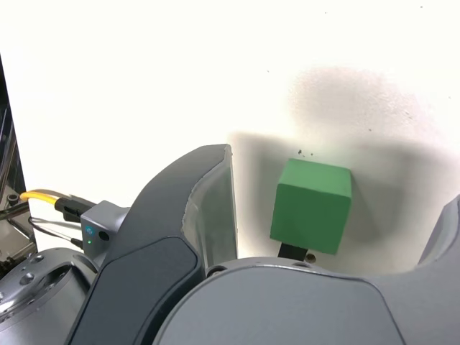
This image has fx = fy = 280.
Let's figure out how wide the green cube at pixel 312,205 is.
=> About 3.9cm.
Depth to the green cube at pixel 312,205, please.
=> About 15.1cm.
